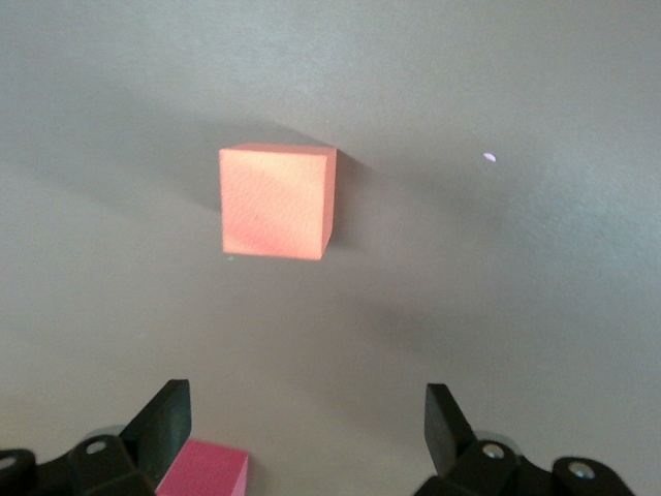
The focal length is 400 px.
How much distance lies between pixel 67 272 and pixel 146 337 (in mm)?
82

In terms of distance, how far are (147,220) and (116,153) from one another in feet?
0.171

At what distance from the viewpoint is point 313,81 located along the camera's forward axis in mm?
259

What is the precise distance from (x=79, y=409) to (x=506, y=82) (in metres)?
0.447

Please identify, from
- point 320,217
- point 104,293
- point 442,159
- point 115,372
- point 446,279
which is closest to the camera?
point 320,217

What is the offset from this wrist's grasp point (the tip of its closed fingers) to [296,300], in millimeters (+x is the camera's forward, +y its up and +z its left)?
(148, 25, 18)

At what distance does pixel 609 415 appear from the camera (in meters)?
0.319

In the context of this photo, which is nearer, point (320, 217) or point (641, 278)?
point (320, 217)

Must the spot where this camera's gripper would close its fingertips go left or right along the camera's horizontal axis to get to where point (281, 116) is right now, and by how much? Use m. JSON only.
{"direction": "left", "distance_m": 0.025}

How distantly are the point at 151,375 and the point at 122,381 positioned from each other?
0.030m

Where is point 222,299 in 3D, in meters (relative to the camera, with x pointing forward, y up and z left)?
(0.318, -0.037, 0.088)

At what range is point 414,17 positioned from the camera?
242 mm

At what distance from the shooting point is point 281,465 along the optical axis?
0.370 meters

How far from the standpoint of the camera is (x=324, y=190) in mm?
223

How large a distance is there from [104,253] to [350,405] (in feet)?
0.773

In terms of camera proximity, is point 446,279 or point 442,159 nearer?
point 442,159

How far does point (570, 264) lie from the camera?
0.282 m

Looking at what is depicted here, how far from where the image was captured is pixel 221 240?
0.302 metres

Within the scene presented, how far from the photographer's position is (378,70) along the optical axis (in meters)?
0.254

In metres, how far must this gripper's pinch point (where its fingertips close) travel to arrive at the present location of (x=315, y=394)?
0.185

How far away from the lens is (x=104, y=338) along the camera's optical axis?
34.2 cm

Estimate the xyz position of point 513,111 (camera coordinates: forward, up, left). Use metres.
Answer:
(0.254, 0.090, -0.115)

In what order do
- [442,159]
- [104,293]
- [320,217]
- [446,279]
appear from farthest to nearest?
1. [104,293]
2. [446,279]
3. [442,159]
4. [320,217]

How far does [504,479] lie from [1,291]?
40.3cm

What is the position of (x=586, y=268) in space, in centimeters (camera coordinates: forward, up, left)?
(28.2, -1.1, -17.9)

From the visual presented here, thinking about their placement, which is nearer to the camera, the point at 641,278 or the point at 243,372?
the point at 641,278

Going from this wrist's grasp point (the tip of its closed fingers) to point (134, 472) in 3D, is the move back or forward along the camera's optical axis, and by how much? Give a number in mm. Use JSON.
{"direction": "back", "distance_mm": 77}
